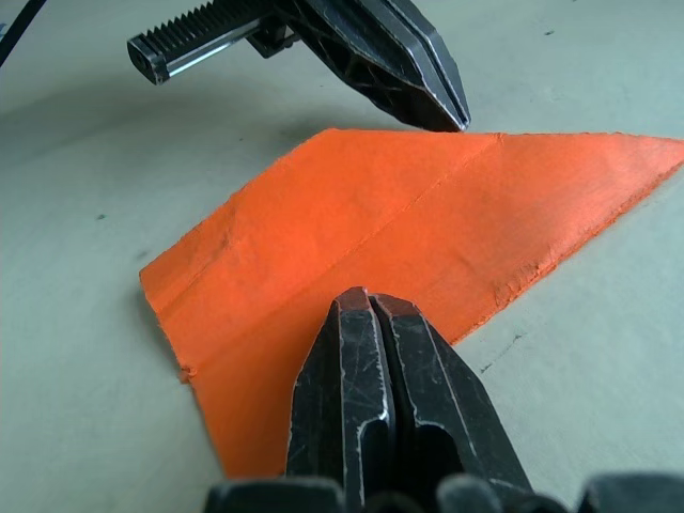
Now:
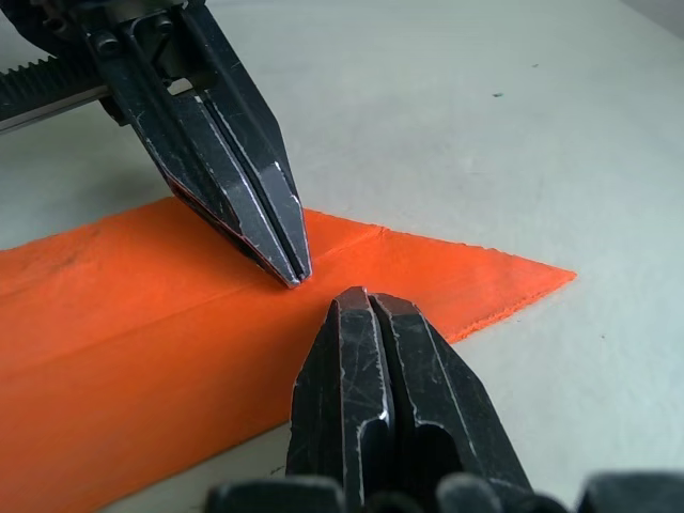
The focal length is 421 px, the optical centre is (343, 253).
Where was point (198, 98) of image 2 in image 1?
moved
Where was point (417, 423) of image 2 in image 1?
on the gripper
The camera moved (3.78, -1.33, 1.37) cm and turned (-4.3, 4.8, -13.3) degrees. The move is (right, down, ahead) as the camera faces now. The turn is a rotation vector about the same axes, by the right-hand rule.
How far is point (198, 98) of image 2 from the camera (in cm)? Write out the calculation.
Same point in image 1: it moved, so can't triangulate
Depth by eye ≈ 10.2 cm
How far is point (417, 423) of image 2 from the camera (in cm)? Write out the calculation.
Same point in image 1: it moves with the camera, so can't triangulate
Depth by eye ≈ 5.8 cm
